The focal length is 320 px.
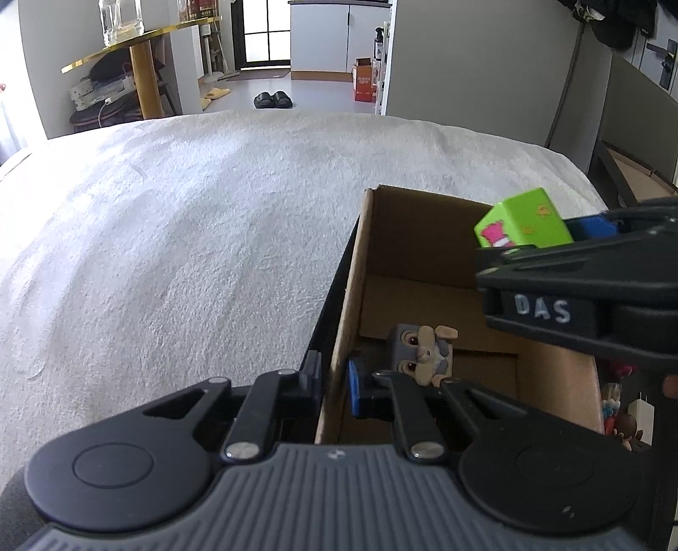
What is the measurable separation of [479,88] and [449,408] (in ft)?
5.29

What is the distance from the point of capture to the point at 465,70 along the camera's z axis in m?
1.14

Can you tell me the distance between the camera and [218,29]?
2.11 meters

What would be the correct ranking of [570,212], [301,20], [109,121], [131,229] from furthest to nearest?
[301,20] > [109,121] > [570,212] > [131,229]

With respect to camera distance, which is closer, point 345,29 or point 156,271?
point 156,271

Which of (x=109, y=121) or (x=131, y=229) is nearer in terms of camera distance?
(x=131, y=229)

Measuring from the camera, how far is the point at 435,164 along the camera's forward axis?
1.543 ft

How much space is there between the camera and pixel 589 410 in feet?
0.41

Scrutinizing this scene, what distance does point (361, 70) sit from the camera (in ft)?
5.60

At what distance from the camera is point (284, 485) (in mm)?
48

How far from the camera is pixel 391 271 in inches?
11.04

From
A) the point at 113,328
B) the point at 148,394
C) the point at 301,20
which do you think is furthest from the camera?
the point at 301,20

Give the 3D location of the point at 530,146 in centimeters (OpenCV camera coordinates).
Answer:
(42.5, -29.8, 54.2)

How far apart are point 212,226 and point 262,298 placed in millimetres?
128

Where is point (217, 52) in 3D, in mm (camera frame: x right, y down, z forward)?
(-1125, -2196, 2262)

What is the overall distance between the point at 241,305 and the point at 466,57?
150.2cm

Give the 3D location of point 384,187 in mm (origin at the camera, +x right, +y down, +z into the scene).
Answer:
(36, -69, 222)

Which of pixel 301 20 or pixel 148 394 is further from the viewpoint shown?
pixel 301 20

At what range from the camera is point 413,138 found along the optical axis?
52.8cm

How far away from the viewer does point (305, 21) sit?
184.4cm

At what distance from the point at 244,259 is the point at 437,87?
56.00 inches

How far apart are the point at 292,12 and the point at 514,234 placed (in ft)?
8.89

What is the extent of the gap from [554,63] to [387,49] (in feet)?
2.81
